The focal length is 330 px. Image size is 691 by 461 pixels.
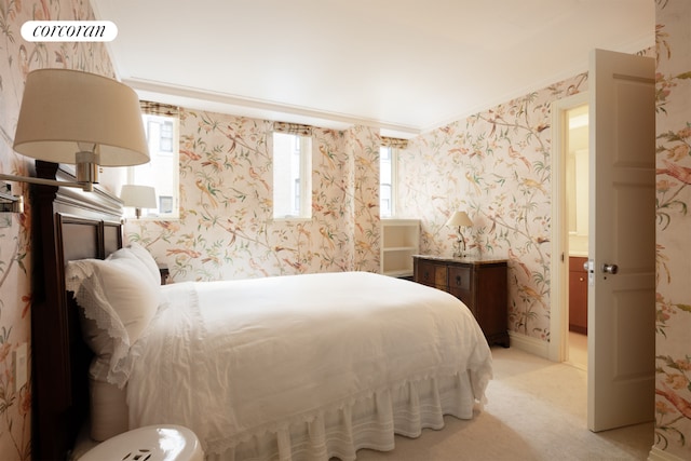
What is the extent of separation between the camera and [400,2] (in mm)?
2047

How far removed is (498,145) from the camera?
3.58 metres

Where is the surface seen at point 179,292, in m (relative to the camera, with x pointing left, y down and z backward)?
(1.15, 0.43, -2.31)

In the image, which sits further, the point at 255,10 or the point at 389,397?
the point at 255,10

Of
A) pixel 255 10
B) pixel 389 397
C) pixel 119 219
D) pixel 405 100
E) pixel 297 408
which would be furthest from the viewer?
pixel 405 100

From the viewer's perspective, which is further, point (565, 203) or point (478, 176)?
point (478, 176)

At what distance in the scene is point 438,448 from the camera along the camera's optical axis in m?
1.78

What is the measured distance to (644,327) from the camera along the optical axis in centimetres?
200

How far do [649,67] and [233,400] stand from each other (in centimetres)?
289

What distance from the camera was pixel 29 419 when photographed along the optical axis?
1093 millimetres

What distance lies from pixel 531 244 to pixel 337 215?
233 cm

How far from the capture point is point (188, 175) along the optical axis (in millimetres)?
3689

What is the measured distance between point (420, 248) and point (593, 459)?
3.18m

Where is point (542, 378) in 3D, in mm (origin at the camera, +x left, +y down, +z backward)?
(-1578, 1184, -2668)

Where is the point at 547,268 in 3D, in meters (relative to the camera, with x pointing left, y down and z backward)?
(-1.88, 0.35, -3.10)

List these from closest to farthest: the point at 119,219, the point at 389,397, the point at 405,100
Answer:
the point at 389,397, the point at 119,219, the point at 405,100

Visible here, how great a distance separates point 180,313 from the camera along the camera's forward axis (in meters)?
1.75

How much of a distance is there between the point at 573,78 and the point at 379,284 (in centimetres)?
246

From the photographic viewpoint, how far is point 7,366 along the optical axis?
96 cm

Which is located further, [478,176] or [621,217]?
[478,176]

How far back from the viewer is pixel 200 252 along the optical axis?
3.74 metres

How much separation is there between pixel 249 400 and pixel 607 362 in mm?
1974

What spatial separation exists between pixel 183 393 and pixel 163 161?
3099 millimetres
